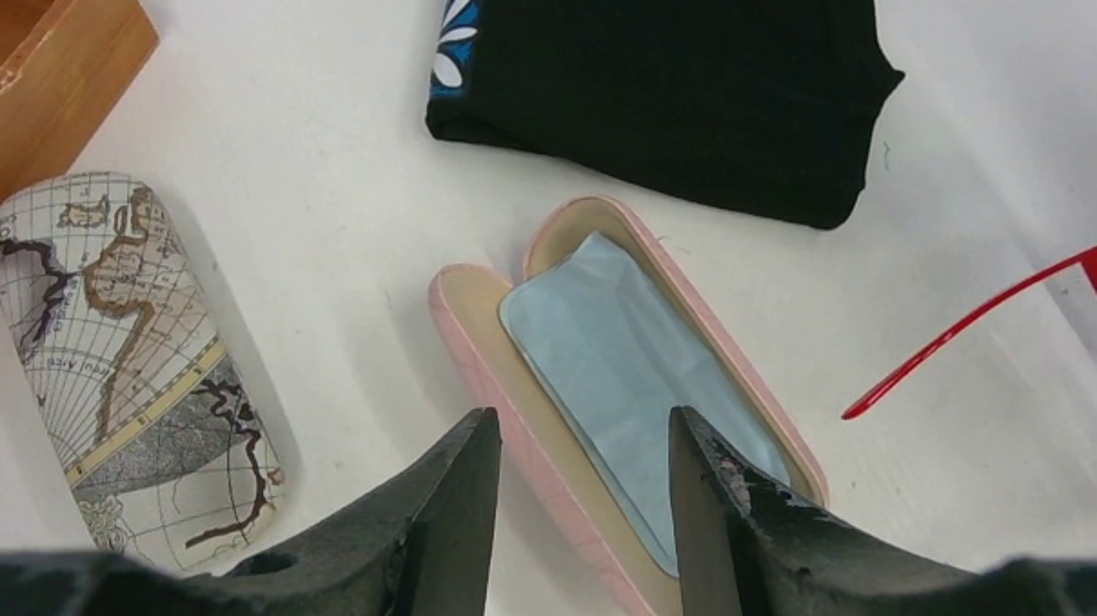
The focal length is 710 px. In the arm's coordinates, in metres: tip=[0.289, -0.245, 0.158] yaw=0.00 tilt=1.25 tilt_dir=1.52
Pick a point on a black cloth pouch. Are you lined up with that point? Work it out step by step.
Black cloth pouch: pixel (680, 46)
Going straight down, the gripper lands at: (541, 490)
Error right in the image ≈ 0.064 m
Error up in the image ≈ 0.213 m
Image right, in the arm's axes = (cos(yaw), sin(yaw)) = (cos(0.00), sin(0.00)) = (1.000, 0.000)
Image up, in the arm's axes = (-sin(yaw), cos(yaw)) = (0.000, 1.000)
Move = error right × image right + error up × image up = 0.064 × (1.000, 0.000) + 0.213 × (0.000, 1.000) = (0.064, 0.213) m
Goal = tip + move = (0.289, -0.245) + (0.064, 0.213) = (0.353, -0.032) m
Distance to move = √(0.064² + 0.213²) = 0.222 m
Lined up (within 0.02 m)? 0.222 ≥ 0.02, so no
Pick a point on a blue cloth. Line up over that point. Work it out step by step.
Blue cloth: pixel (600, 337)
Going straight down, the gripper lands at: (541, 490)
Error right in the image ≈ 0.025 m
Error up in the image ≈ 0.067 m
Image right, in the arm's axes = (cos(yaw), sin(yaw)) = (cos(0.00), sin(0.00)) = (1.000, 0.000)
Image up, in the arm's axes = (-sin(yaw), cos(yaw)) = (0.000, 1.000)
Move = error right × image right + error up × image up = 0.025 × (1.000, 0.000) + 0.067 × (0.000, 1.000) = (0.025, 0.067) m
Goal = tip + move = (0.289, -0.245) + (0.025, 0.067) = (0.314, -0.178) m
Distance to move = √(0.025² + 0.067²) = 0.072 m
Lined up before the move (within 0.02 m)? 0.072 ≥ 0.02, so no
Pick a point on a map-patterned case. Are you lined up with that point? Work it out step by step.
Map-patterned case: pixel (155, 431)
Going straight down, the gripper lands at: (541, 490)
Error right in the image ≈ -0.128 m
Error up in the image ≈ 0.018 m
Image right, in the arm's axes = (cos(yaw), sin(yaw)) = (cos(0.00), sin(0.00)) = (1.000, 0.000)
Image up, in the arm's axes = (-sin(yaw), cos(yaw)) = (0.000, 1.000)
Move = error right × image right + error up × image up = -0.128 × (1.000, 0.000) + 0.018 × (0.000, 1.000) = (-0.128, 0.018) m
Goal = tip + move = (0.289, -0.245) + (-0.128, 0.018) = (0.161, -0.227) m
Distance to move = √((-0.128)² + 0.018²) = 0.129 m
Lined up (within 0.02 m)? 0.129 ≥ 0.02, so no
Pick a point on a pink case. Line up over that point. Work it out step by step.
Pink case: pixel (465, 295)
Going straight down, the gripper lands at: (541, 490)
Error right in the image ≈ -0.029 m
Error up in the image ≈ 0.076 m
Image right, in the arm's axes = (cos(yaw), sin(yaw)) = (cos(0.00), sin(0.00)) = (1.000, 0.000)
Image up, in the arm's axes = (-sin(yaw), cos(yaw)) = (0.000, 1.000)
Move = error right × image right + error up × image up = -0.029 × (1.000, 0.000) + 0.076 × (0.000, 1.000) = (-0.029, 0.076) m
Goal = tip + move = (0.289, -0.245) + (-0.029, 0.076) = (0.260, -0.169) m
Distance to move = √((-0.029)² + 0.076²) = 0.081 m
Lined up before the move (within 0.02 m)? 0.081 ≥ 0.02, so no
